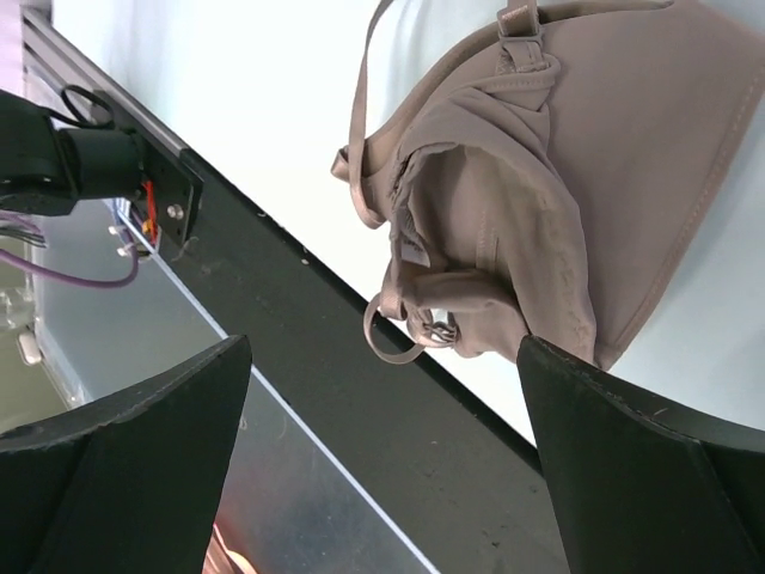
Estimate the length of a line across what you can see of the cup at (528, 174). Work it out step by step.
Actual size: about 16.8 cm
Endpoints: (336, 158), (716, 191)
Apparent size = sqrt((716 - 336)^2 + (191 - 158)^2) = 381 px
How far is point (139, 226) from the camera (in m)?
0.49
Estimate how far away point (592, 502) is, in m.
0.10
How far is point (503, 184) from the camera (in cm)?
17.0
